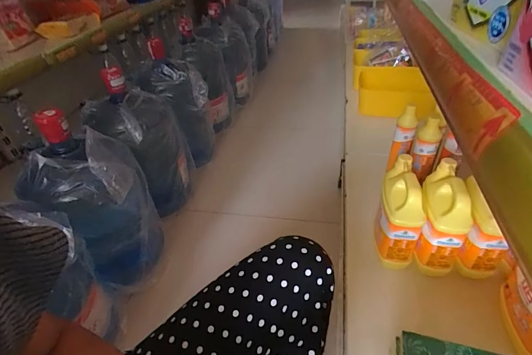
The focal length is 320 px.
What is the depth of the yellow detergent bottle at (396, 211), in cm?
67.7
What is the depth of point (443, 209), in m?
0.61
